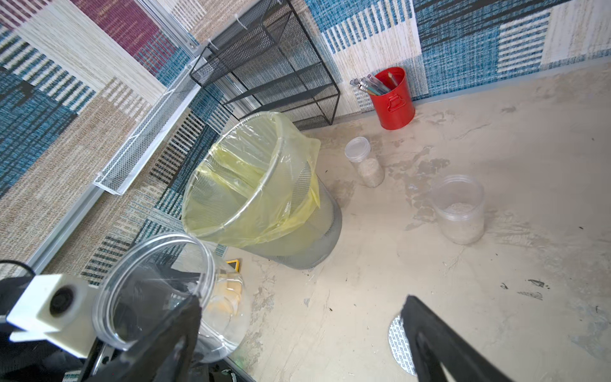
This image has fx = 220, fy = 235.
TCP lateral offset to the lidded small jar at <365, 162>: Right: 13.6 centimetres
the lidded small jar at <365, 162> depth: 47.7 centimetres
